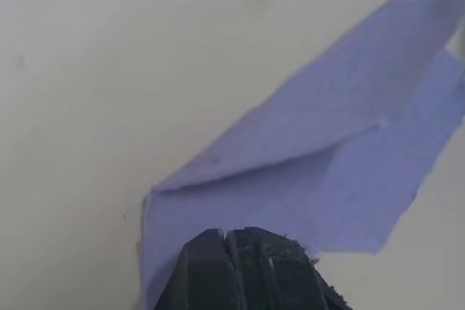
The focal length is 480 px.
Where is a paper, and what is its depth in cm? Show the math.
Location: (323, 167)
Endpoints: (283, 85), (395, 223)
Span in pixels = √((395 - 283)² + (223 - 85)²) = 178 px
Real span ≈ 4.7 cm
Depth = focal length × real span / span in pixels = 480 × 4.7 / 178 = 12.7 cm
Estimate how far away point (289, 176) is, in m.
0.113
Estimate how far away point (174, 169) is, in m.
0.114
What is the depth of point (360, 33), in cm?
14.8
